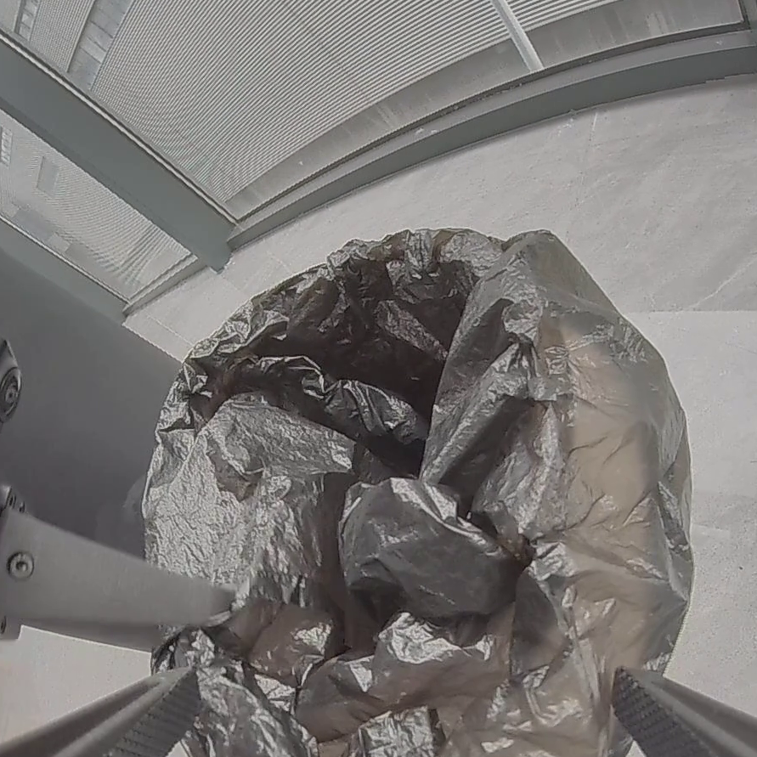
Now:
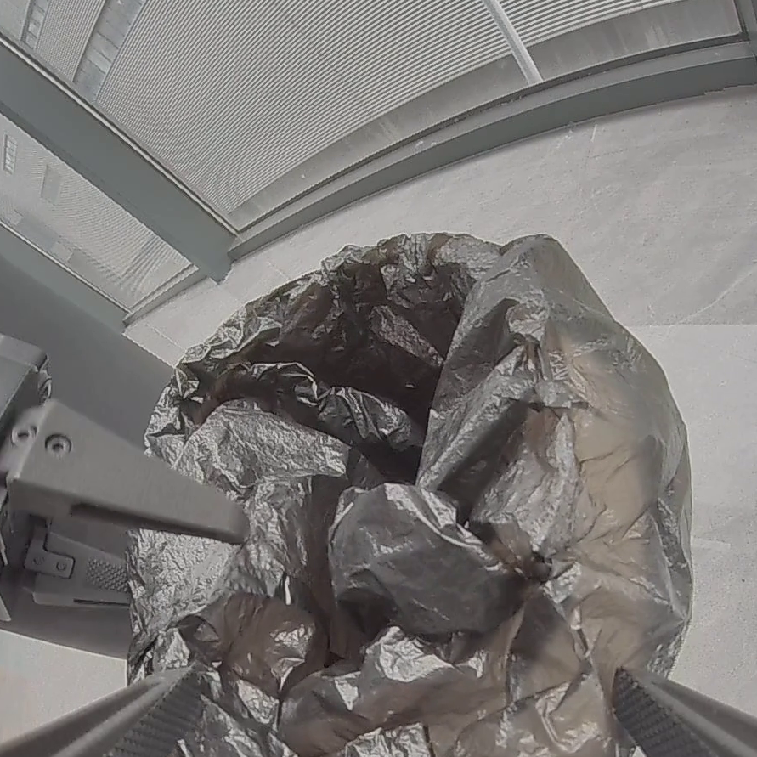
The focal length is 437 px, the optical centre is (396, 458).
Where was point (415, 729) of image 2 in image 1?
[420, 712]
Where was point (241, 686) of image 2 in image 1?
[261, 679]
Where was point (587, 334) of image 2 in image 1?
[584, 327]
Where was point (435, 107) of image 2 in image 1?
[435, 94]
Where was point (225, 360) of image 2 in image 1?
[233, 355]
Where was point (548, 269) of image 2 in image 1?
[545, 266]
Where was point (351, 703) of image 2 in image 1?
[365, 686]
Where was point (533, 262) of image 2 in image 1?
[529, 260]
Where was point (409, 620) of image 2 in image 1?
[417, 605]
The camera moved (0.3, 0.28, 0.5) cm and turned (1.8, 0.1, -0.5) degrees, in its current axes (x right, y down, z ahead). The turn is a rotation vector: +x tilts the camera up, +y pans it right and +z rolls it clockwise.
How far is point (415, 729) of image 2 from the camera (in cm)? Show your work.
Match in image 1: (420, 712)
Lens distortion: too large to triangulate
Estimated depth ≈ 8.7 cm
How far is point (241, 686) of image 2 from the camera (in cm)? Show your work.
Match in image 1: (261, 679)
Lens distortion: too large to triangulate
Estimated depth ≈ 11.0 cm
